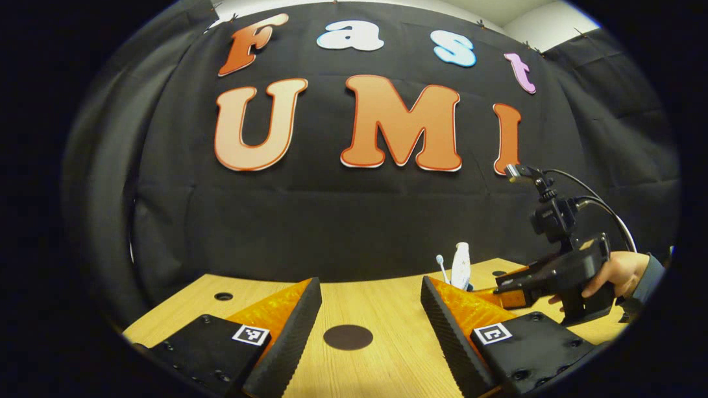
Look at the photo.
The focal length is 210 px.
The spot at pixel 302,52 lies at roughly 53 cm from the camera.
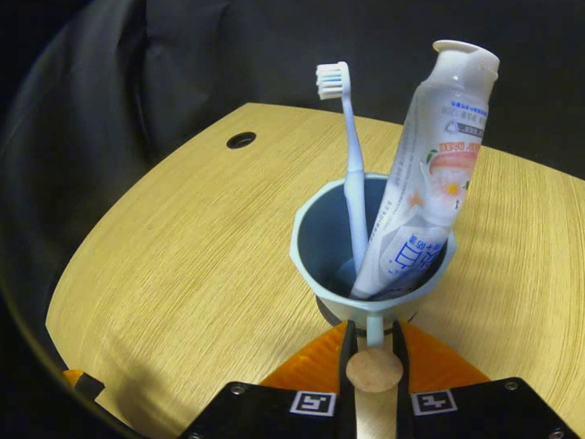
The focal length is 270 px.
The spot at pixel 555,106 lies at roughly 16 cm from the camera.
